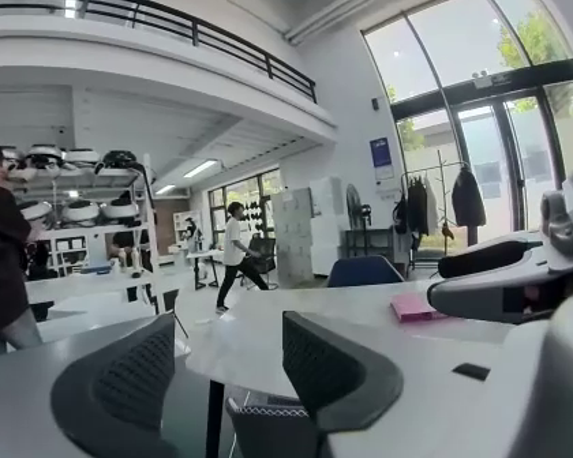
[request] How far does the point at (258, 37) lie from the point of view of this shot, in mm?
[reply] Around 2861 mm.
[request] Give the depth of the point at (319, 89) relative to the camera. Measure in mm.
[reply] Around 3807 mm.
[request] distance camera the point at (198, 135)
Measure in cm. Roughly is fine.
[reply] Around 299 cm.
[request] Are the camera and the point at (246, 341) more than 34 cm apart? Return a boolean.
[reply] True
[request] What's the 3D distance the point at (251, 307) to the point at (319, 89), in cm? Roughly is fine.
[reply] Around 442 cm.
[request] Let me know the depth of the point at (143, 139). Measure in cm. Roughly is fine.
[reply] Around 254 cm.
